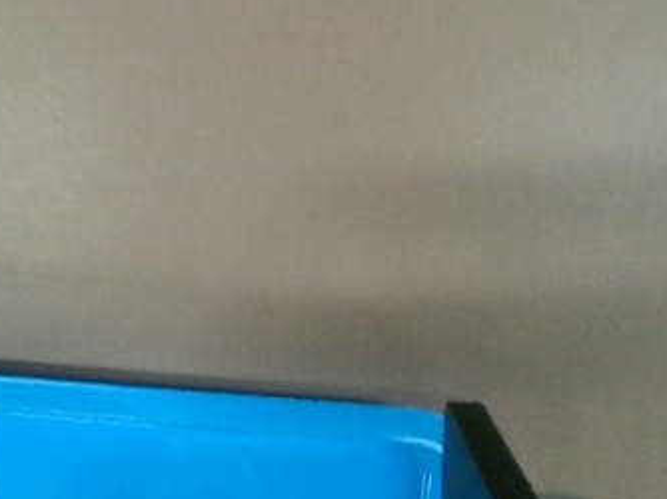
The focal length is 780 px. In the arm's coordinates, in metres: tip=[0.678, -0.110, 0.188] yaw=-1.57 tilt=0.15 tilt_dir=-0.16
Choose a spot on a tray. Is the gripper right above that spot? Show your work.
Tray: pixel (80, 484)
Where the gripper would land: (233, 312)
Error right in the image ≈ -0.072 m
Error up in the image ≈ -0.077 m
Image right, in the arm's axes = (cos(yaw), sin(yaw)) = (cos(-1.57), sin(-1.57)) = (0.001, -1.000)
Image up, in the arm's axes = (-sin(yaw), cos(yaw)) = (1.000, 0.001)
Move = error right × image right + error up × image up = -0.072 × (0.001, -1.000) + (-0.077) × (1.000, 0.001) = (-0.077, 0.072) m
Target = tip + move = (0.678, -0.110) + (-0.077, 0.072) = (0.601, -0.038) m
Distance to move = √((-0.077)² + 0.072²) = 0.105 m
Lined up (within 0.02 m)? 0.105 ≥ 0.02, so no
